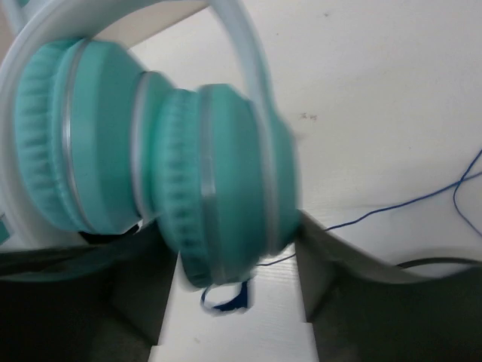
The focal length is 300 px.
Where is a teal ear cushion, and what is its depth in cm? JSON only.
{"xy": [41, 92], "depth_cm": 10.3}
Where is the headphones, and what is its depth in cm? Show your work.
Location: (119, 148)
Edges: (26, 191), (285, 126)
Span in pixels = sqrt((285 - 26)^2 + (191 - 126)^2) = 267 px
Actual span: about 10.2 cm
Distance = focal length * actual span / span in pixels = 300 * 10.2 / 267 = 11.5 cm
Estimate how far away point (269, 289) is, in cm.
35.9
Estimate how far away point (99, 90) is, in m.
0.105
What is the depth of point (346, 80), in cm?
38.9
